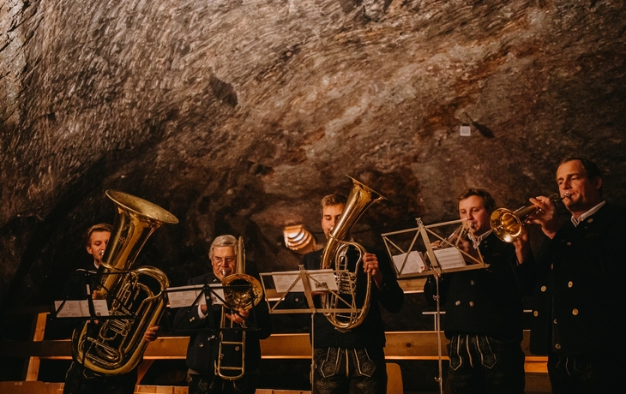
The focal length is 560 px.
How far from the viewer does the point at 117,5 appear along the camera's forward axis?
490 cm

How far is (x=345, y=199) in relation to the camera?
455 cm

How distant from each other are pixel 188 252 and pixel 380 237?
2.82 m

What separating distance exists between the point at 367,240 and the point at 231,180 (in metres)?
2.03

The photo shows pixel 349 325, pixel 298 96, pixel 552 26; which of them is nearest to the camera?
pixel 349 325

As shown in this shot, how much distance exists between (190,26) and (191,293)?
8.61 ft

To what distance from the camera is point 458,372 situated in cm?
370

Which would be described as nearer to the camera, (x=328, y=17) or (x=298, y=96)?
(x=328, y=17)

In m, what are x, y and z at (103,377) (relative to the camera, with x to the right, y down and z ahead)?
(-1.72, 1.49, 4.57)

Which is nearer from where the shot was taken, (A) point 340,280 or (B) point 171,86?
(A) point 340,280

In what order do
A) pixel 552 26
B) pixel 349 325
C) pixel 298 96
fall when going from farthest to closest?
pixel 298 96, pixel 552 26, pixel 349 325

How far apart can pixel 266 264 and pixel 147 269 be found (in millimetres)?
3566

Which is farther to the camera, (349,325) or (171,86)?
(171,86)

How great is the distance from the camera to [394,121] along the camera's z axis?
673cm

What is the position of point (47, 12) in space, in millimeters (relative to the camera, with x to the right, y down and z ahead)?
(-2238, -1558, 4688)

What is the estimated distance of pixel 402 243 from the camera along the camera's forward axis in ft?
24.2

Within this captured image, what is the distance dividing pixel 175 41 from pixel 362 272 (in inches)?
114

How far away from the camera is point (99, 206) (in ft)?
22.7

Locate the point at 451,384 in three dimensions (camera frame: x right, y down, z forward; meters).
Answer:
(0.93, 1.26, 3.75)

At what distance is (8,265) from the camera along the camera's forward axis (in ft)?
20.2

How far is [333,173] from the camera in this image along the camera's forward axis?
7.39m

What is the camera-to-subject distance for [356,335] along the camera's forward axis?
3.96 meters

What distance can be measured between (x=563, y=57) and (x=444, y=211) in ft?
7.63
